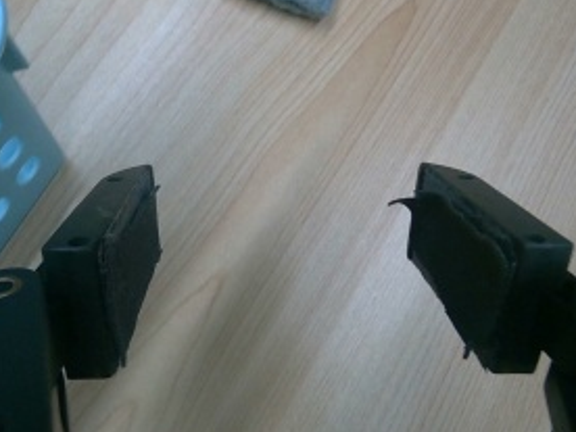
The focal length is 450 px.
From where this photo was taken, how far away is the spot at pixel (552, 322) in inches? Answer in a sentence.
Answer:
Looking through the camera, the spot at pixel (552, 322) is about 3.1 inches away.
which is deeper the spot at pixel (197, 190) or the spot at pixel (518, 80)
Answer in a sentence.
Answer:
Of the spot at pixel (197, 190) and the spot at pixel (518, 80), the more distant from the viewpoint is the spot at pixel (518, 80).
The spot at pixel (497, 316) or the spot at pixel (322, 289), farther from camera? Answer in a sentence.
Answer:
Comparing how far the spot at pixel (497, 316) and the spot at pixel (322, 289) are from the camera, the farther is the spot at pixel (322, 289).
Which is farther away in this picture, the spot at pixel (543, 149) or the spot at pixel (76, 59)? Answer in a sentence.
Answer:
Between the spot at pixel (543, 149) and the spot at pixel (76, 59), the more distant from the lens is the spot at pixel (543, 149).
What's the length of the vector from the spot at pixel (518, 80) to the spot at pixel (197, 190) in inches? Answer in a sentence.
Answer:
In the real scene, the spot at pixel (518, 80) and the spot at pixel (197, 190) are separated by 5.6 inches, point to point.
